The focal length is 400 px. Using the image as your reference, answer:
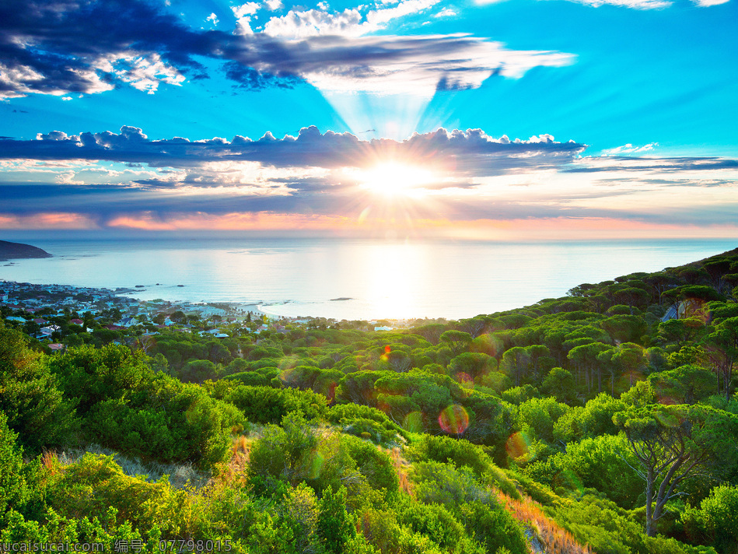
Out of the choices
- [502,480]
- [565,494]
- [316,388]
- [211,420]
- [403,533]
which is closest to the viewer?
[403,533]

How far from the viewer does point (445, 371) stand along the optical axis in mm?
27641

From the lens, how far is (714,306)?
2740 centimetres

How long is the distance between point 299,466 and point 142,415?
133 inches

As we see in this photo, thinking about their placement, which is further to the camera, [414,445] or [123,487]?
[414,445]

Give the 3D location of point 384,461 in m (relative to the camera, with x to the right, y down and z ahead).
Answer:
(0.37, 4.03, 8.82)

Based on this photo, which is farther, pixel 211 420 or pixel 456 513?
pixel 211 420

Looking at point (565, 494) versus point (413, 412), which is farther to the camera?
point (413, 412)

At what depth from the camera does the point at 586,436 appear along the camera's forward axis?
16717 millimetres

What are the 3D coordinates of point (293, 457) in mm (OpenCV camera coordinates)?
(-1392, 3399, 7731)

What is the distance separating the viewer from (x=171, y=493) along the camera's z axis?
529 cm

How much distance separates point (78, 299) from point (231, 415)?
84.4m

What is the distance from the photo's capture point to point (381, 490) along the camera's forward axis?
309 inches

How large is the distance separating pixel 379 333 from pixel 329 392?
82.9ft

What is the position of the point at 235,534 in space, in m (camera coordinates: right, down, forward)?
(-1.67, 3.26, 5.23)

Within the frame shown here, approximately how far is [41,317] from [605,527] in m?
56.4

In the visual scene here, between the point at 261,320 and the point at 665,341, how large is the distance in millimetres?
53825

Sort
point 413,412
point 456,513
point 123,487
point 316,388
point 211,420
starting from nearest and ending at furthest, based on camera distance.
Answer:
1. point 123,487
2. point 456,513
3. point 211,420
4. point 413,412
5. point 316,388

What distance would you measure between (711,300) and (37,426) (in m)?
40.6

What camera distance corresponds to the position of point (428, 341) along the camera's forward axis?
3796 cm

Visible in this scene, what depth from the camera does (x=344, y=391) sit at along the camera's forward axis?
21.8 metres

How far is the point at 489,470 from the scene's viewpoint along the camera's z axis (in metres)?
11.9

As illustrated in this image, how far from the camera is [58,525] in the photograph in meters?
3.95
